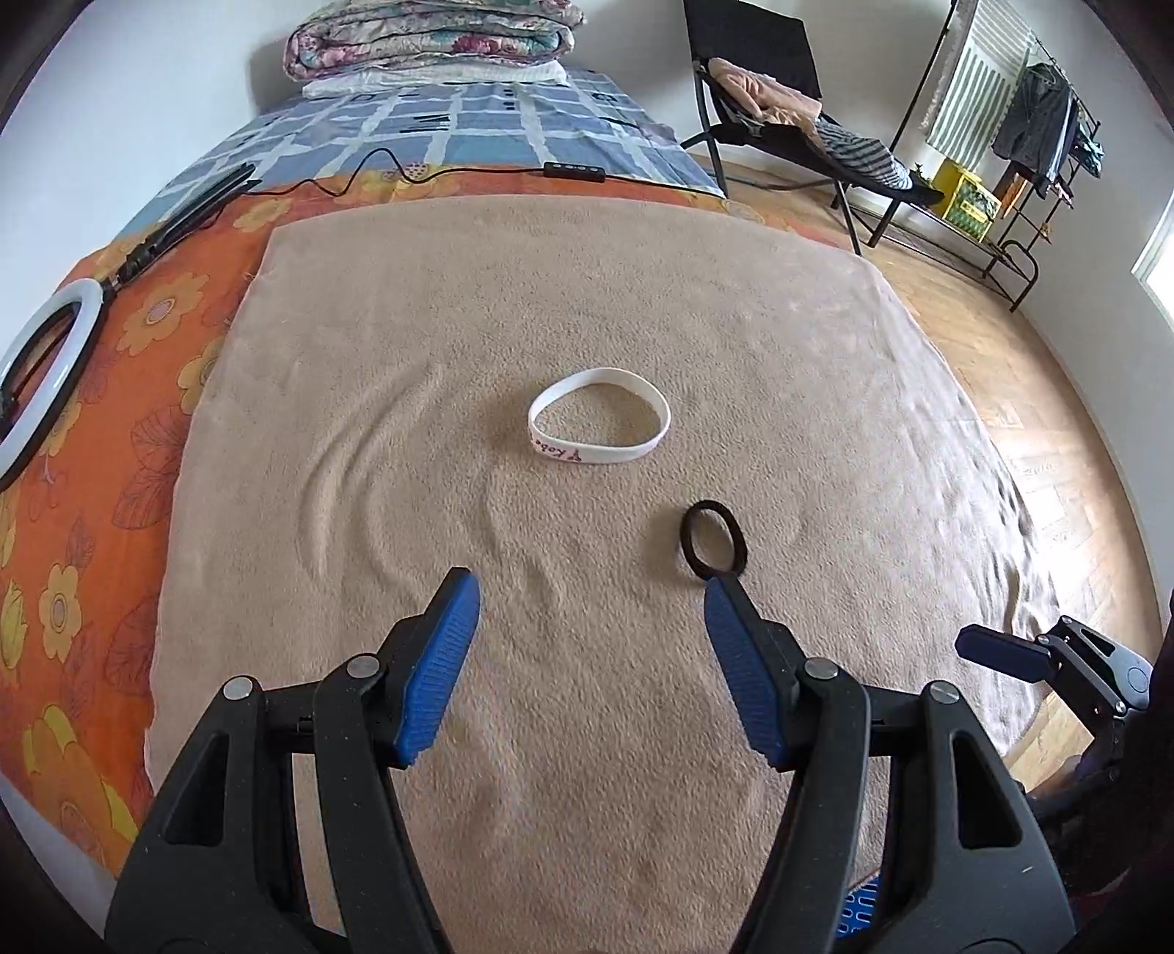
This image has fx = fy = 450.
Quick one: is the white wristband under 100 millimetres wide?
Yep.
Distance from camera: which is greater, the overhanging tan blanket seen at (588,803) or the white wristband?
The white wristband.
